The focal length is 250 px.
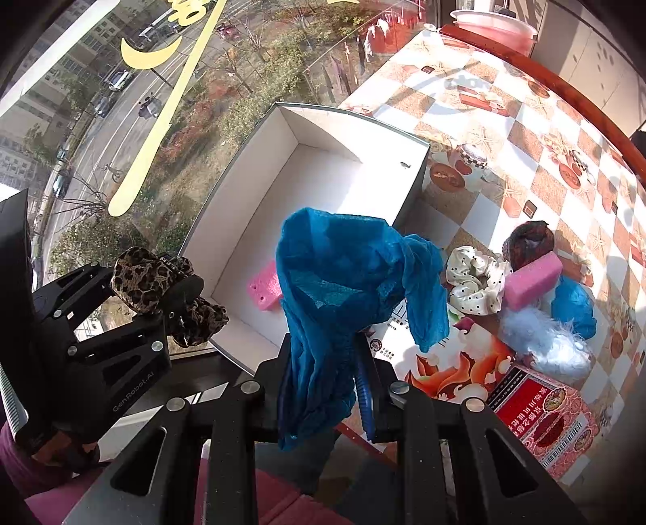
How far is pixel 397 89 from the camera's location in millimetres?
325

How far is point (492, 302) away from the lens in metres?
0.218

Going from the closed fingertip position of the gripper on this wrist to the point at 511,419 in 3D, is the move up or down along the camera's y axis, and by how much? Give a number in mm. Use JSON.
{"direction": "down", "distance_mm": 98}

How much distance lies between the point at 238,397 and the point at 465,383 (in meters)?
0.220

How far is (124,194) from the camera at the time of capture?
0.246 m

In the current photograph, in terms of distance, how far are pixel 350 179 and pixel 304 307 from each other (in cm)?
27.6

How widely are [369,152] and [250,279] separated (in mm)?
238

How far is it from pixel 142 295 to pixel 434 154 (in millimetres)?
369

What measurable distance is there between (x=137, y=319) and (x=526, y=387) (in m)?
0.332

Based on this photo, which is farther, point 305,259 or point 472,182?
point 472,182

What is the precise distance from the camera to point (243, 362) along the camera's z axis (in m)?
0.230

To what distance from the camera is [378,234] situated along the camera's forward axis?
0.311 ft

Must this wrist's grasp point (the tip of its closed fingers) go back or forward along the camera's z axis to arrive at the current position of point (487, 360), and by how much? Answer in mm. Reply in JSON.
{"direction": "forward", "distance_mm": 68}

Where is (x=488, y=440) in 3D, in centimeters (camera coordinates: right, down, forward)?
(4.9, 4.9, 5.0)

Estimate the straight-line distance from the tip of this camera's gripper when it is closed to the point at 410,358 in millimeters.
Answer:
127

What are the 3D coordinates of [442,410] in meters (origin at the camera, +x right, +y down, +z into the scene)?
(0.039, 0.044, 0.067)

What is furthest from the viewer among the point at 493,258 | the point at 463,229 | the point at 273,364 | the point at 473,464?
the point at 463,229

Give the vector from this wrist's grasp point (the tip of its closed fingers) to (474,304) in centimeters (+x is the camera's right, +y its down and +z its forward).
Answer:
(15.2, -0.7, 9.4)

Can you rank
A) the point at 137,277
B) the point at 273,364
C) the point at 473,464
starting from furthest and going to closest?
the point at 137,277 → the point at 273,364 → the point at 473,464

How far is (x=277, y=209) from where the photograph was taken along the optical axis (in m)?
0.345

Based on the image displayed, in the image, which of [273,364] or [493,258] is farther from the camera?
[493,258]

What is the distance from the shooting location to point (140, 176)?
0.833 ft

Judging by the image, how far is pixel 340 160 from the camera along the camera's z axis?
13.00 inches

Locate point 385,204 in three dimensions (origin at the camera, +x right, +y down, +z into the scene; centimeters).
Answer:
(7.7, -9.2, 30.6)

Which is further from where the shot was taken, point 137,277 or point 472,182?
point 472,182

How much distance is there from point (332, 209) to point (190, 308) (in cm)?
22.9

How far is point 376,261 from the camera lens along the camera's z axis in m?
0.096
